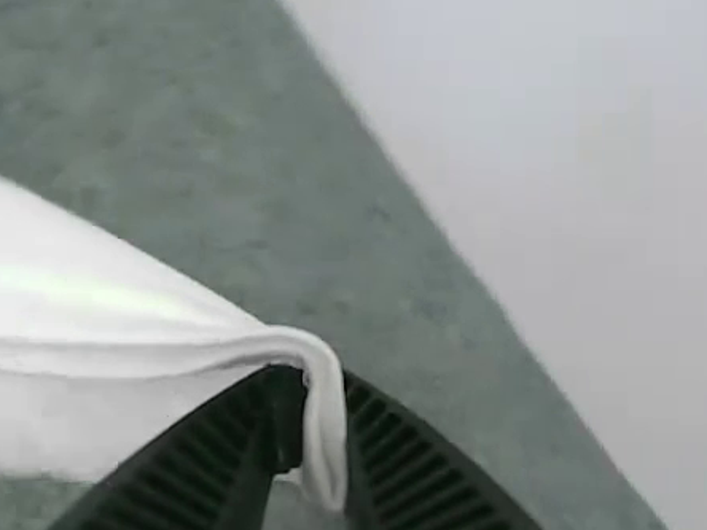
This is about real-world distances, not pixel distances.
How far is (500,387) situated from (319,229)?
155 mm

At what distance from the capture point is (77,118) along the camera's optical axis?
13.40 inches

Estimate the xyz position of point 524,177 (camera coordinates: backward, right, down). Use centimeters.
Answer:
(-40.3, 9.6, -4.9)

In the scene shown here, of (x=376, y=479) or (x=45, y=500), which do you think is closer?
(x=376, y=479)

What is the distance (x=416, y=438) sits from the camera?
0.359 feet

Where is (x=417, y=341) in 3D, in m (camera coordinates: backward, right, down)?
(-0.421, 0.038, 0.045)

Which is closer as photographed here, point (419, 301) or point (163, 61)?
point (163, 61)

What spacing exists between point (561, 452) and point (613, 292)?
0.119 metres

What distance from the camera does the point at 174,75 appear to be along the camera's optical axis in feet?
1.226

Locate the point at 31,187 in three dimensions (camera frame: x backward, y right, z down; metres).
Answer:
(-0.323, -0.143, -0.035)

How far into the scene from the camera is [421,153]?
436mm

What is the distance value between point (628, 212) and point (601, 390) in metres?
0.136

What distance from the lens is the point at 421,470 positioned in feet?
0.335

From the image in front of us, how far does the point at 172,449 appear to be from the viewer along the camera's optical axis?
0.104 metres

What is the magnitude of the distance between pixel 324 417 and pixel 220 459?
2.2 cm

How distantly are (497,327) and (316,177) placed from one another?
15.3 cm

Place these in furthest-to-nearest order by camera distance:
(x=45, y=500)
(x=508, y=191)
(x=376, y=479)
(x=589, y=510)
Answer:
(x=589, y=510) → (x=508, y=191) → (x=45, y=500) → (x=376, y=479)

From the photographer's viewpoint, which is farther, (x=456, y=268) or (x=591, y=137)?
(x=456, y=268)

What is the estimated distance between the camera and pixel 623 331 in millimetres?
423

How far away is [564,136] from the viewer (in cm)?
37.4

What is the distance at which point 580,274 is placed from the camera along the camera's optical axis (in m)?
0.418

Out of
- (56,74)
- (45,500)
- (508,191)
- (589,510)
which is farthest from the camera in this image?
(589,510)

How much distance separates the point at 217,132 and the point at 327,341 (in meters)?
0.125
